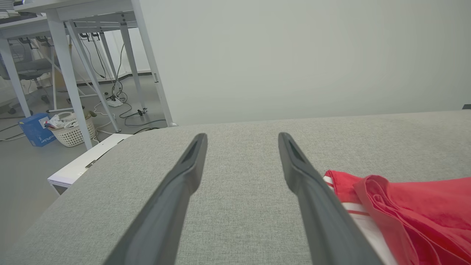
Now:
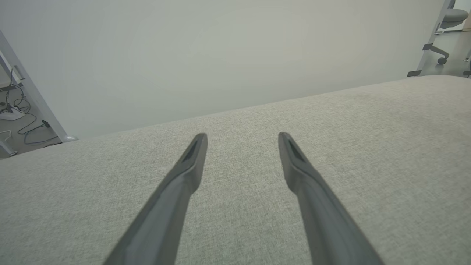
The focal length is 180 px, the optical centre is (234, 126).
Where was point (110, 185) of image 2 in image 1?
[232, 147]
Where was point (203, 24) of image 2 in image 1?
[280, 55]
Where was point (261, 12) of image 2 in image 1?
[325, 48]
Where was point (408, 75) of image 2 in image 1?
[463, 107]
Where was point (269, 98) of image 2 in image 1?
[323, 113]
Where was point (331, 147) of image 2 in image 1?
[361, 147]
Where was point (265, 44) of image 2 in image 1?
[325, 71]
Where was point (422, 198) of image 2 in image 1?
[408, 178]
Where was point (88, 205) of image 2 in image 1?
[225, 154]
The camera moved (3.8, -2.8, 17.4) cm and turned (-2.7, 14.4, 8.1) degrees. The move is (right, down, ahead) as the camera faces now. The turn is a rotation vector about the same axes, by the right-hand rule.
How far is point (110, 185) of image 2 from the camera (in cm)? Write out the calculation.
In image 1: (232, 147)
Lens distortion: small
Without the rotation = (232, 147) rotated by (2.7, -14.4, -8.1) degrees = (188, 142)
Disparity in x = 188 - 110 = 78 px
Pixels from centre = 188 - 234 = -46 px
Depth = (focal length · move right - pixels from centre · move ahead) / disparity = (180 · 3.8 - (-46) · 17.4) / 78 = (684 - (-800.4)) / 78 = 1484.4 / 78 = 19.0 cm
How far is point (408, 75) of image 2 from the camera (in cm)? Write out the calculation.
In image 1: (463, 107)
Lens distortion: too large to triangulate
Estimated depth ≈ 62.2 cm
